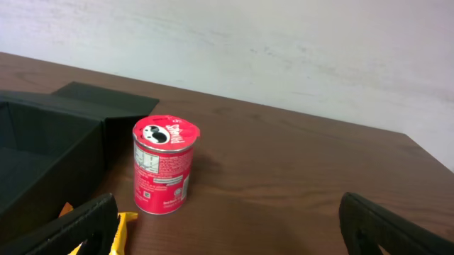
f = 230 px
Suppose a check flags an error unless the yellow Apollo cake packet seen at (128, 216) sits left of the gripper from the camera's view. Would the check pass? yes
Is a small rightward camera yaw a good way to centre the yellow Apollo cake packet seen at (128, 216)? no
